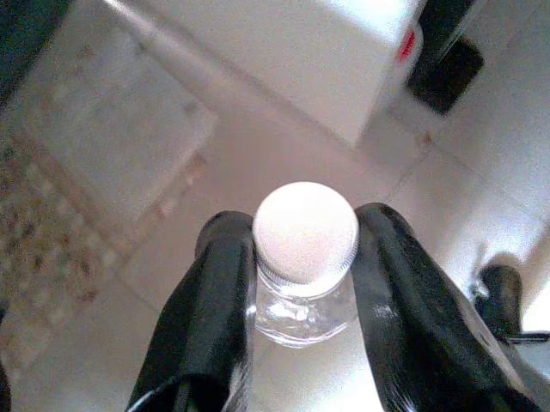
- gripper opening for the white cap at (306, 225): 2.5 centimeters
